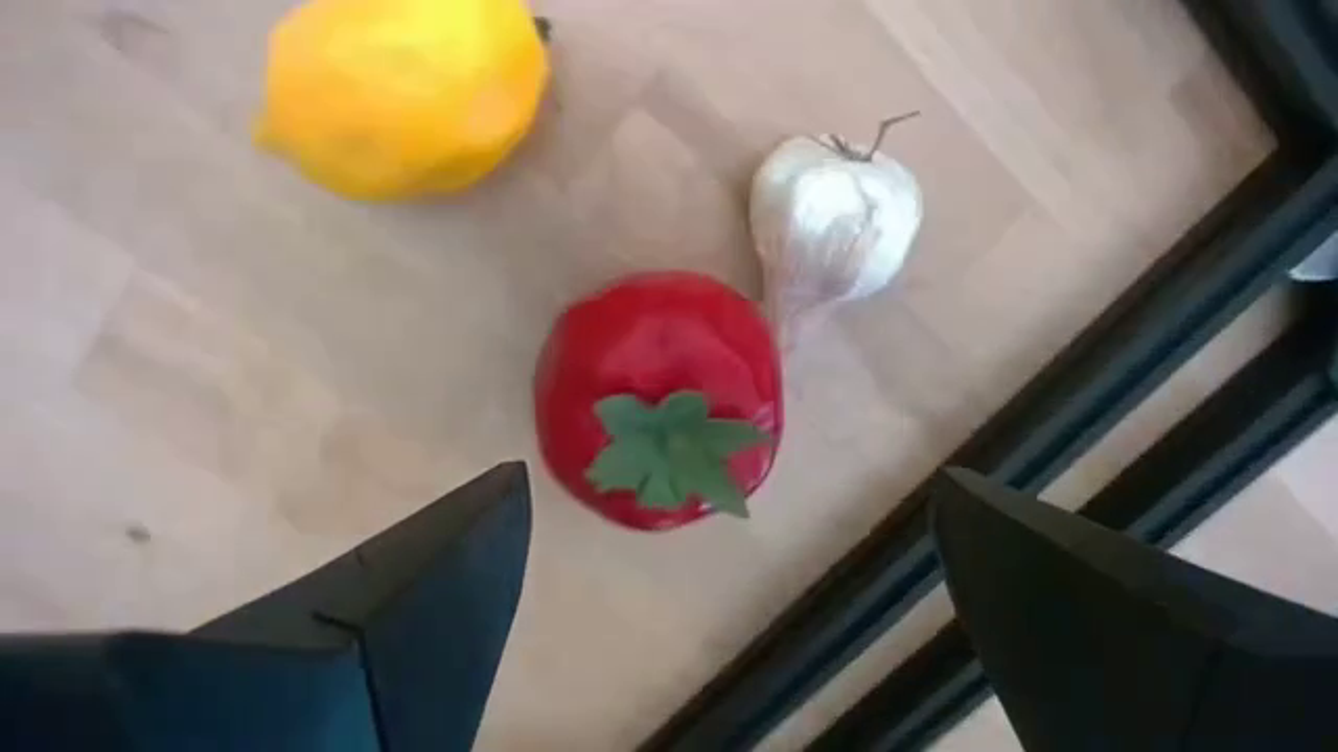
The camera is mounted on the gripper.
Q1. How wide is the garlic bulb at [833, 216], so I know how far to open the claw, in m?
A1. Roughly 0.042 meters.

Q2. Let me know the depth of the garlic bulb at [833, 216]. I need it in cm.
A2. Roughly 16.1 centimeters.

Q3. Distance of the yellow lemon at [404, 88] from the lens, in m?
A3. Roughly 0.140 meters.

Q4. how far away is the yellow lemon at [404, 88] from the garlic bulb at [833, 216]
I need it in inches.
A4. Roughly 3.9 inches.

